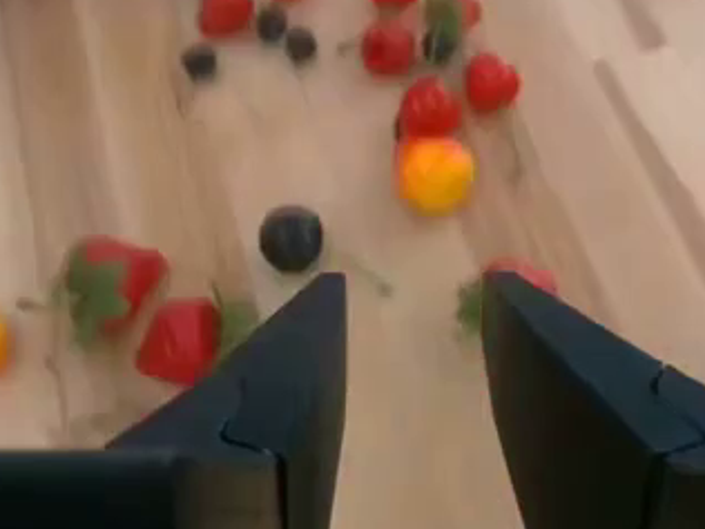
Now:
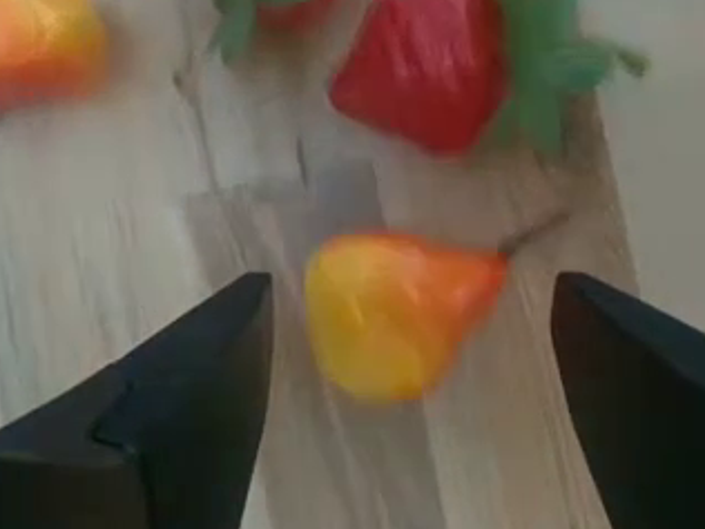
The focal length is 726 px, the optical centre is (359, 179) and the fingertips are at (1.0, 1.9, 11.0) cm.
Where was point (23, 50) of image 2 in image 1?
out of view
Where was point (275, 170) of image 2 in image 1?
[102, 408]
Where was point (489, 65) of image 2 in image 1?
[211, 342]
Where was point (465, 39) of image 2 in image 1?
[198, 332]
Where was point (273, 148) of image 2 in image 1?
[102, 396]
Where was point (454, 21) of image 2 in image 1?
[194, 324]
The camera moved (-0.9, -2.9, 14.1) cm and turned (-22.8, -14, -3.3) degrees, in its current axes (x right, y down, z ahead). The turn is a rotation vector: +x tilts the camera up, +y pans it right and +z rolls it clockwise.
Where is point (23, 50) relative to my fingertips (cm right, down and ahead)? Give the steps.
In image 1: out of view, so can't triangulate
Depth ≈ 12.6 cm
Right of the camera = (x - centre x) × depth / focal length = (23 - 359) × 12.6 / 726 = -5.8 cm
Down from the camera = (y - centre y) × depth / focal length = (50 - 179) × 12.6 / 726 = -2.2 cm
From the fingertips = (right, down, depth) - fingertips = (-5.8, -2.2, 12.6) - (1.0, 1.9, 11.0) = (-6.8, -4.1, 1.6) cm
If I closed now, would that point be between the fingertips? no
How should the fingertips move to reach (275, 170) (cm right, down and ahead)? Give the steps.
In image 1: (102, 408)
Lens distortion: small
With the camera's turn undone = (102, 408) rotated by (22.8, 14, 3.3) degrees = (294, 98)
Shift in y = 98 - 170 = -72 px
Pixels from centre = 98 - 179 = -81 px
Depth = (focal length × move down - pixels from centre × move ahead) / shift = (726 × (-2.9) - (-81) × 14.1) / (-72) = (-2105.4 - (-1142.1)) / (-72) = -963.3 / (-72) = 13.4 cm
Right of the camera = (x - centre x) × depth / focal length = (275 - 359) × 13.4 / 726 = -1.6 cm
Down from the camera = (y - centre y) × depth / focal length = (170 - 179) × 13.4 / 726 = -0.2 cm
From the fingertips = (right, down, depth) - fingertips = (-1.6, -0.2, 13.4) - (1.0, 1.9, 11.0) = (-2.6, -2.1, 2.4) cm
If I closed now, would that point be between the fingertips? no
